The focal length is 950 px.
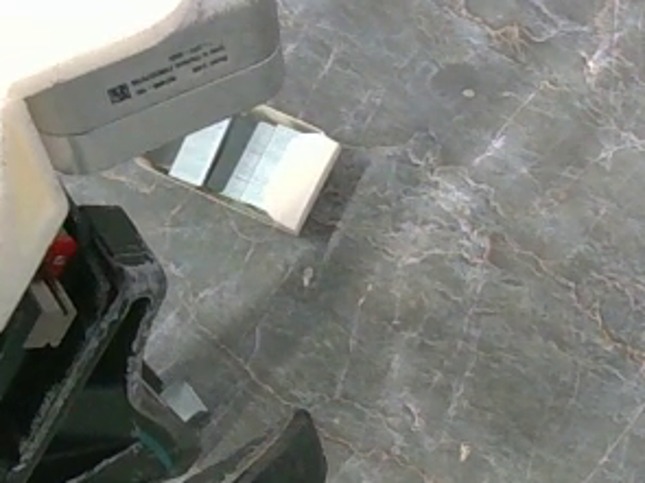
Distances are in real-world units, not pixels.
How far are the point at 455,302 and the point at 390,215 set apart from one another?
0.035 m

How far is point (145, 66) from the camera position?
15.2cm

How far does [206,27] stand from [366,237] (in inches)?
5.74

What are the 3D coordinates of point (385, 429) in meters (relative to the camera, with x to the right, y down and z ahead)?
(0.019, 0.054, 0.273)

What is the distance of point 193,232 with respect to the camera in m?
0.315

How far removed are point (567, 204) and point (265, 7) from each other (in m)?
0.140

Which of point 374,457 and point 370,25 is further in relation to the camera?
point 370,25

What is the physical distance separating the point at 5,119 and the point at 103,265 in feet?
0.141

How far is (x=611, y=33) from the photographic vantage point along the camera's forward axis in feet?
0.920

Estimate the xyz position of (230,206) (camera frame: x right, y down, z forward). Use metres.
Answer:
(-0.026, -0.010, 0.303)

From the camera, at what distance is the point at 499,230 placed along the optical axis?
0.277m

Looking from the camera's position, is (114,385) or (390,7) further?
(390,7)

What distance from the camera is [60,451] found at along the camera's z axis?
221mm

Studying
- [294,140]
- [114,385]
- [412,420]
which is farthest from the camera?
[294,140]

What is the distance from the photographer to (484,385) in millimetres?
266

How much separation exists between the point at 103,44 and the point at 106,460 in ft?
0.407

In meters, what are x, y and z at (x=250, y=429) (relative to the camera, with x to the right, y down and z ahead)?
(-0.020, 0.056, 0.289)

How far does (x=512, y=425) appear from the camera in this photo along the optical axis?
25.9 centimetres

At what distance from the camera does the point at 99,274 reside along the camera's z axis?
7.30 inches

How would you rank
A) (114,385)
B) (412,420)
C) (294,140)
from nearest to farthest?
(114,385) < (412,420) < (294,140)

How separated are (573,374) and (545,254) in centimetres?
3.6

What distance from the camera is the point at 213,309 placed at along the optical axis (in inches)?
12.01
